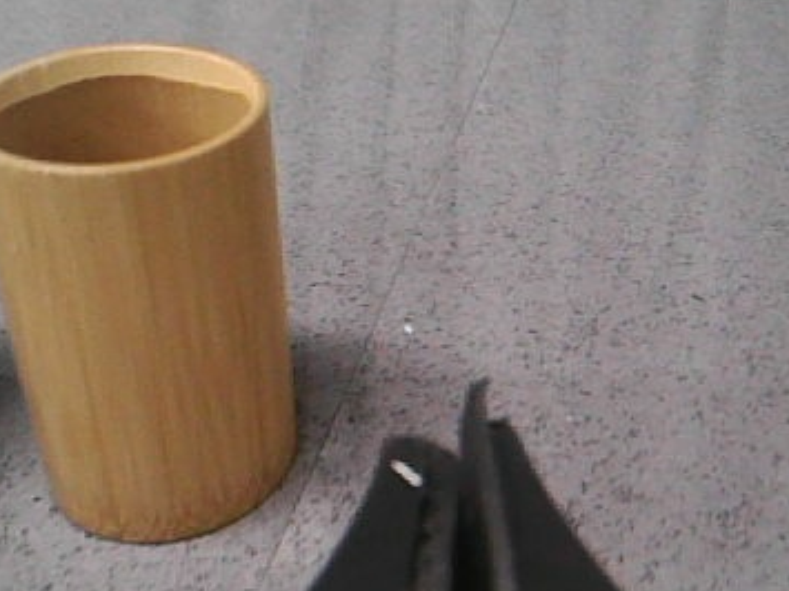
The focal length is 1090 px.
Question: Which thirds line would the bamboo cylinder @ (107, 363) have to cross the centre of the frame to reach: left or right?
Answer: Right.

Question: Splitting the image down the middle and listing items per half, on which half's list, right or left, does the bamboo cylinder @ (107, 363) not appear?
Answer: Right.

